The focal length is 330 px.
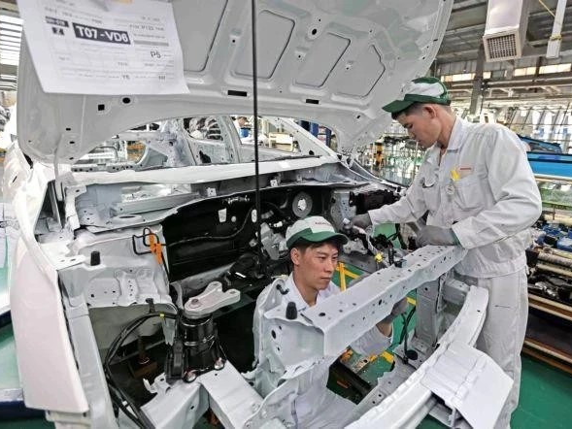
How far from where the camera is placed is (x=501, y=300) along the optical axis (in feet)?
5.63

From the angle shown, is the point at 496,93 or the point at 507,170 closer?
the point at 507,170

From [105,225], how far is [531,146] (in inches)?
221

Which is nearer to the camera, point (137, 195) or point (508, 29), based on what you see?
point (137, 195)

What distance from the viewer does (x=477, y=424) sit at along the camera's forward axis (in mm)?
934

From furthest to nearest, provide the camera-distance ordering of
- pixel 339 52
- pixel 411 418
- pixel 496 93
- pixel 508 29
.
pixel 496 93
pixel 508 29
pixel 339 52
pixel 411 418

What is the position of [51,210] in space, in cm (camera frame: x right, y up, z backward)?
(-120, 2, -173)

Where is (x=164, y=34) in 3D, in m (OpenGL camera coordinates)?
(-0.45, 0.67, -1.26)

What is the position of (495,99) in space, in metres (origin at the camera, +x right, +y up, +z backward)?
(6.89, 3.78, -10.91)

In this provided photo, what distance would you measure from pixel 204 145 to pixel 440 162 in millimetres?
3420

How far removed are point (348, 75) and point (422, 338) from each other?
164cm

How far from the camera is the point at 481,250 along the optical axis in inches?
68.3

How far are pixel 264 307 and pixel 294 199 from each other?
1446mm

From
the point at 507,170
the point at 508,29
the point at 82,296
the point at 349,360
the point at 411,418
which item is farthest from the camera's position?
the point at 508,29

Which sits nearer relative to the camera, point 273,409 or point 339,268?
point 273,409

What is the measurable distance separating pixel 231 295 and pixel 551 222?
326 centimetres

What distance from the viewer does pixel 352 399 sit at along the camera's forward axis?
7.02 ft

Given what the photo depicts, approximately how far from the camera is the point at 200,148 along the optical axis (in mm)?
4641

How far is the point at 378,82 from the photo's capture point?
7.62 ft

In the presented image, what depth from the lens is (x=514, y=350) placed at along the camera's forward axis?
175 centimetres

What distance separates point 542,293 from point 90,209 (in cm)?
332

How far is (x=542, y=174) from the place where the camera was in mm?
3470

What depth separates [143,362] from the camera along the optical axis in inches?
88.9
